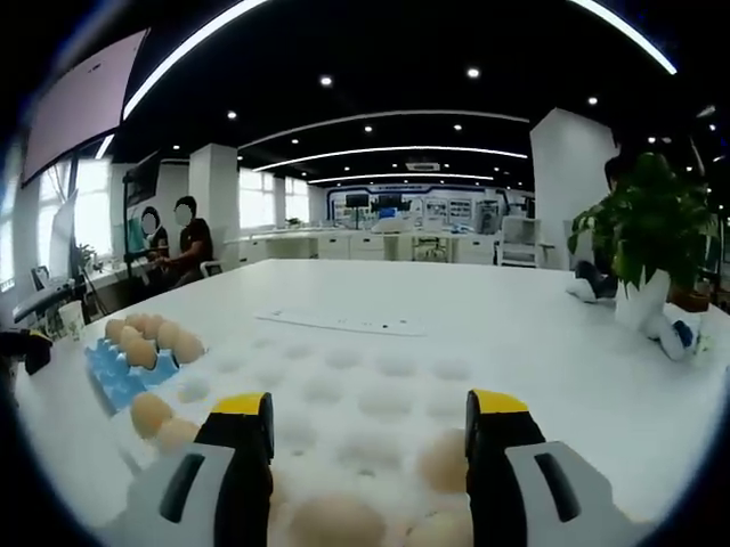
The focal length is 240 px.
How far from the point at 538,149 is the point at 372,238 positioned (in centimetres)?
294.7

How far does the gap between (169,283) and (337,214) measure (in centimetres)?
495.2

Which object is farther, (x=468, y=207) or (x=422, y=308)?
(x=468, y=207)

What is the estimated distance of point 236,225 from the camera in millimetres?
4204

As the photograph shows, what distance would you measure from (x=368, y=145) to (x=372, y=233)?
10.811 ft

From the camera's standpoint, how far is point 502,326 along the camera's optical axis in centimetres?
34.4

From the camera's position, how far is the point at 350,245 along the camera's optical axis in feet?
8.734

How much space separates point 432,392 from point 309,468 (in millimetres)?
115

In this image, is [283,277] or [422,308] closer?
[422,308]

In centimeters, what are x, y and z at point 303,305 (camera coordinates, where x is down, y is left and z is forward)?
(4.6, 12.9, 46.8)

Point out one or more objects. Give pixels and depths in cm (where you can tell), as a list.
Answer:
- potted green plant [646,245]
- white tray [375,392]: 18.2 cm
- blue tray [119,377]

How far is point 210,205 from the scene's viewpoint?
3395 millimetres

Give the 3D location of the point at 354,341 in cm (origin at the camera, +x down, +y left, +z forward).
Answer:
(8.1, 2.0, 32.7)

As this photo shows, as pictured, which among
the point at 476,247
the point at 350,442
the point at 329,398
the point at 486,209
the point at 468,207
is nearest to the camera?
the point at 350,442

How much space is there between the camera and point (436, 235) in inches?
103.36

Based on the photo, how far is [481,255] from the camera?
7.656ft

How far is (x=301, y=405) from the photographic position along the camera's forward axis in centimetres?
16.2

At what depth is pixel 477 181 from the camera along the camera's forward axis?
537.1 centimetres
